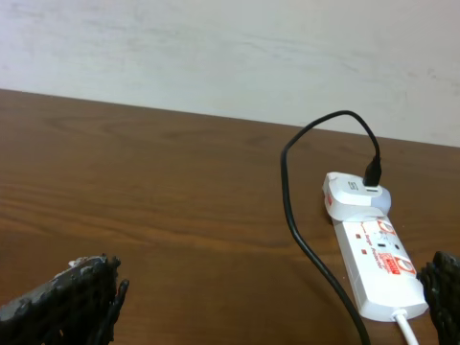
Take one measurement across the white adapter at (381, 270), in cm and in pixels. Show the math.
Real size: about 15.4 cm
Opposite edges: (351, 176), (398, 322)
Apparent size = sqrt((398 - 351)^2 + (322 - 176)^2) = 153 px
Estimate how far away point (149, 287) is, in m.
0.270
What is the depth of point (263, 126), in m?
0.595
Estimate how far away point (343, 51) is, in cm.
54.3
